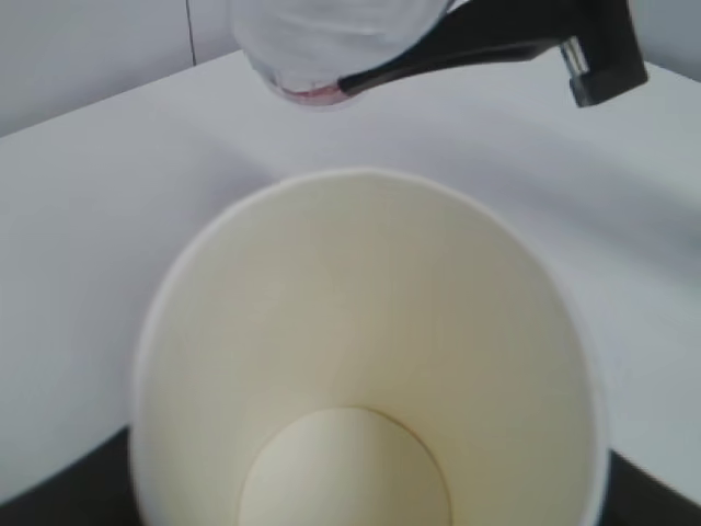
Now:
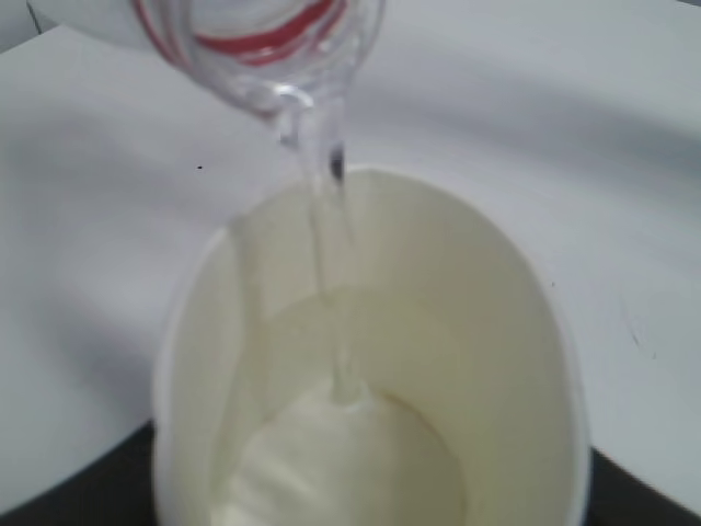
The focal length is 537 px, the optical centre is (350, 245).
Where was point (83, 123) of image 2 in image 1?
[227, 153]
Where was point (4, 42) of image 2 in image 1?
[166, 70]
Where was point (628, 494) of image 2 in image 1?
on the gripper
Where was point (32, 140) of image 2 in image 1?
[184, 162]
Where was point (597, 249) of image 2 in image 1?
[681, 347]
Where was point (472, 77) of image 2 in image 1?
[575, 159]
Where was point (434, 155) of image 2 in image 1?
[530, 228]
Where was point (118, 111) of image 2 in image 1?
[256, 147]
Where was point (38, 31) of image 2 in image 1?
[194, 63]
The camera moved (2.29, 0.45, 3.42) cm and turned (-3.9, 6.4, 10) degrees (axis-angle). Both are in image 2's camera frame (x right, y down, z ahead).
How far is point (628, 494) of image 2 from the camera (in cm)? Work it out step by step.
In image 1: it moves with the camera, so can't triangulate
Depth by eye: about 7.3 cm
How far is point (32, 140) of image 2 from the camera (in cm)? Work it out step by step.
In image 1: (184, 162)
Lens distortion: small
Without the rotation = (184, 162) rotated by (3.9, -6.4, -10) degrees = (97, 157)
Disparity in x = 97 - 32 = 65 px
Pixels from centre = 97 - 350 = -253 px
Depth = (focal length * move right - pixels from centre * move ahead) / disparity = (537 * 2.29 - (-253) * 3.42) / 65 = (1229.73 - (-865.26)) / 65 = 2094.99 / 65 = 32.2 cm
